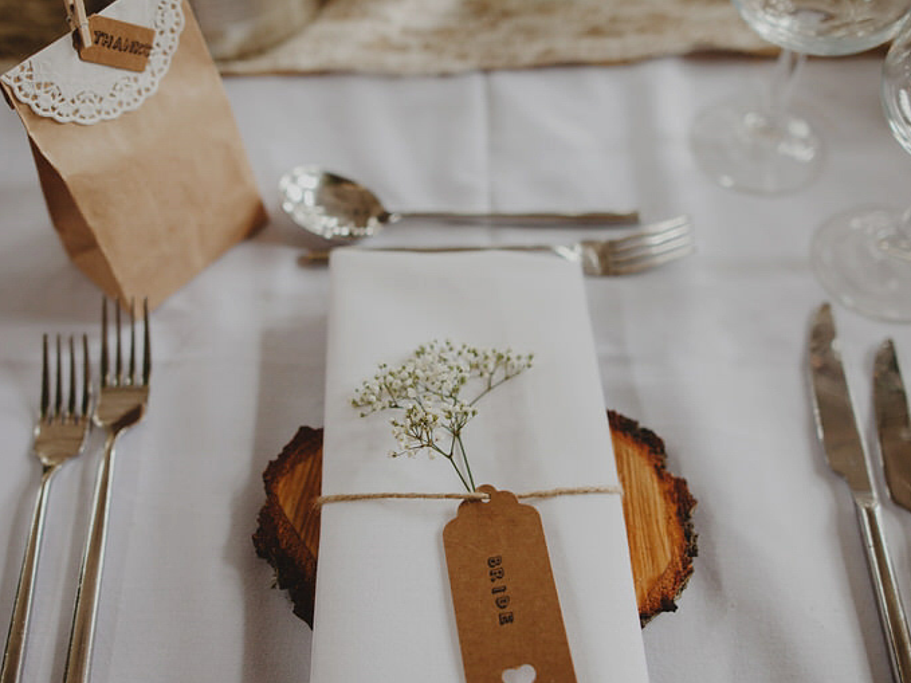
I want the one farther from the camera, the silver spoon seen at (x=366, y=212) or the silver fork seen at (x=86, y=605).
Answer: the silver spoon
I want the one farther from the camera, point (x=321, y=105) or the dinner knife seen at (x=870, y=529).
Answer: point (x=321, y=105)
I want the one farther from the camera, the wood slice coaster seen at (x=639, y=507) or point (x=739, y=242).
Answer: point (x=739, y=242)
I want the one farther from the camera, the brown twine string seen at (x=478, y=494) or point (x=654, y=230).
Answer: point (x=654, y=230)
In the actual world, the dinner knife seen at (x=870, y=529) is how far from the wood slice coaster seen at (x=639, y=507) (cm)? Round it.
Answer: 9 centimeters
Need depth of point (x=581, y=81) from the camera. Give it in cm. Round it.
Answer: 54 centimeters
distance the brown twine string seen at (x=478, y=494) and the silver fork seen at (x=86, y=605)
Give it in cm. Round it.
Answer: 16 centimeters
What is the direct line distance between the silver spoon seen at (x=366, y=212) and point (x=321, y=105) (cm)? Round it.
Answer: 9 centimeters
